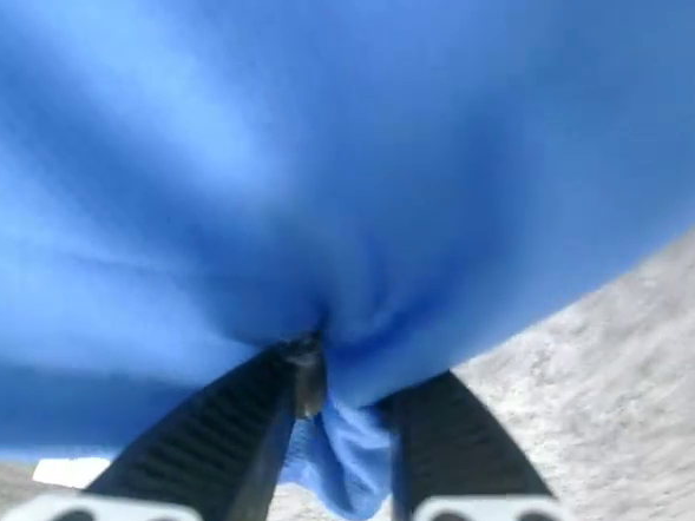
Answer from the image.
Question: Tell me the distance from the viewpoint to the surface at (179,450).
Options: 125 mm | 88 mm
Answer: 88 mm

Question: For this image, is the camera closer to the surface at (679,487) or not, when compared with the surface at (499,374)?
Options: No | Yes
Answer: No

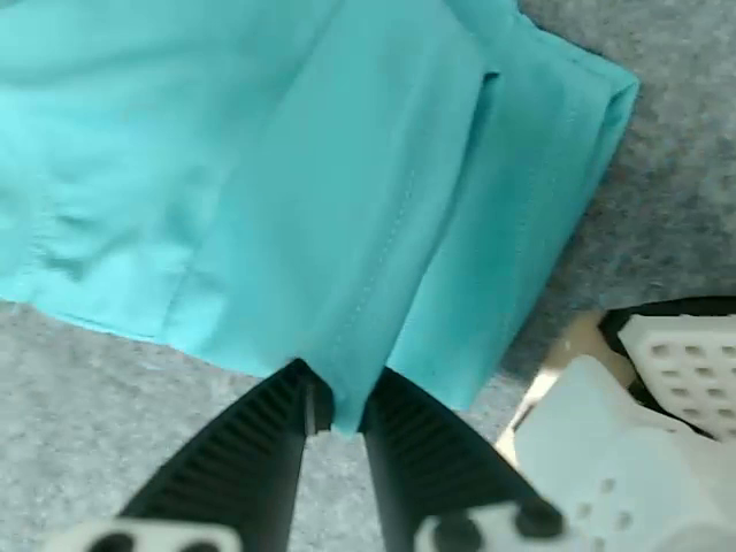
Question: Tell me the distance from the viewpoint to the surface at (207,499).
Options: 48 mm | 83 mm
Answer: 83 mm

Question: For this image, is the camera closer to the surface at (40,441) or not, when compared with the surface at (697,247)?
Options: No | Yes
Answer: No

